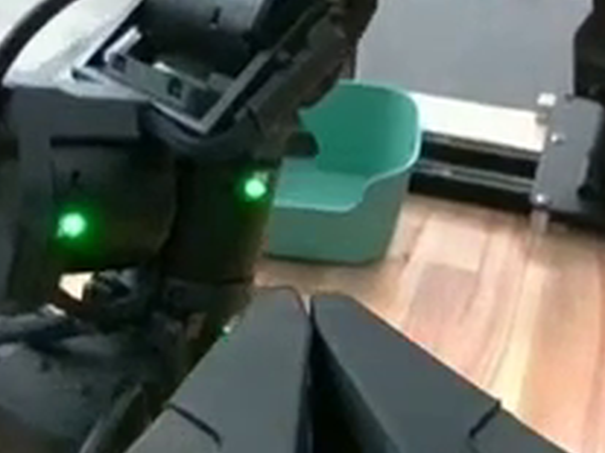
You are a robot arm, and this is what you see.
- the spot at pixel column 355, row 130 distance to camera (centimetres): 72
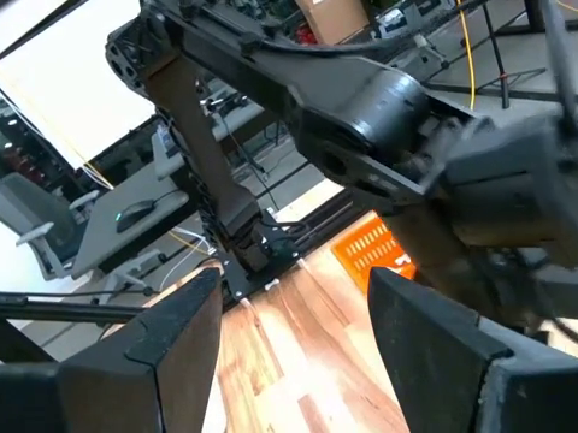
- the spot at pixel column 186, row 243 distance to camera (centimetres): 291
